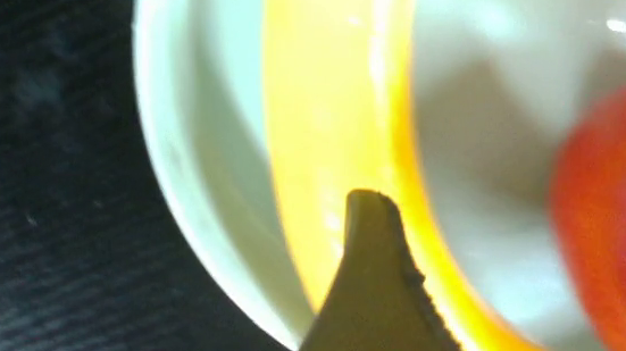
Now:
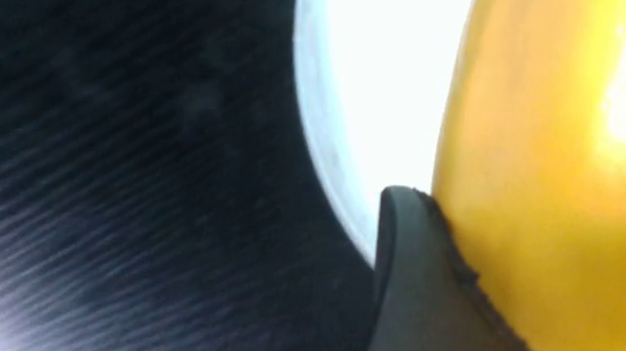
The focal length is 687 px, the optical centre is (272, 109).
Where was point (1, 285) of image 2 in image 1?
out of view
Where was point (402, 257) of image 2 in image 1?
on the gripper
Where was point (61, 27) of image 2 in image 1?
out of view
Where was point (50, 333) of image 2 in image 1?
out of view
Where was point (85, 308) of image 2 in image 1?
out of view
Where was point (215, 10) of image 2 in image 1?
out of view
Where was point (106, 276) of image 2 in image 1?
out of view
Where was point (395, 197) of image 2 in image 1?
on the gripper
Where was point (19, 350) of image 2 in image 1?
out of view
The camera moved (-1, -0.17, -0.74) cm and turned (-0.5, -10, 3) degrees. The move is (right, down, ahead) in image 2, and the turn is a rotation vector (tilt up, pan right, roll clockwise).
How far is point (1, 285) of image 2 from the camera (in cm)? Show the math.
Same point in image 1: out of view, so can't triangulate
Depth by eye ≈ 25.0 cm
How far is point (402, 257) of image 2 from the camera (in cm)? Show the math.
Same point in image 1: it moves with the camera, so can't triangulate
Depth by eye ≈ 8.8 cm
